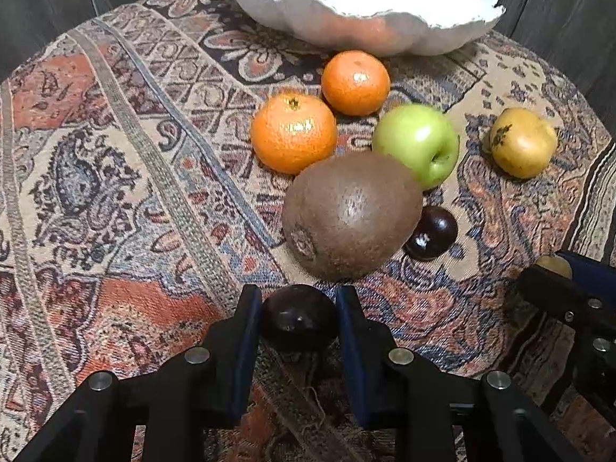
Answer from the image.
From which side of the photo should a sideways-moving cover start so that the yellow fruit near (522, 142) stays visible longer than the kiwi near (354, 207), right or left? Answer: left
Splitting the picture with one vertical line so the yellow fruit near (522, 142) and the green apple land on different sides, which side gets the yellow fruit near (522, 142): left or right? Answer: right
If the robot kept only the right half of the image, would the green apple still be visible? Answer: yes
